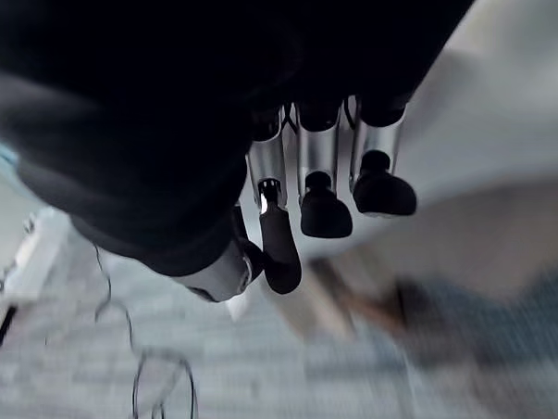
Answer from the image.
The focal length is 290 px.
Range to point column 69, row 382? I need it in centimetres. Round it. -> 98
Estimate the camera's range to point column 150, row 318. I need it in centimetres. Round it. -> 91
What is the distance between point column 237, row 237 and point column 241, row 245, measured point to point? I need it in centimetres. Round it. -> 1
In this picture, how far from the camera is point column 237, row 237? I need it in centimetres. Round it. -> 14
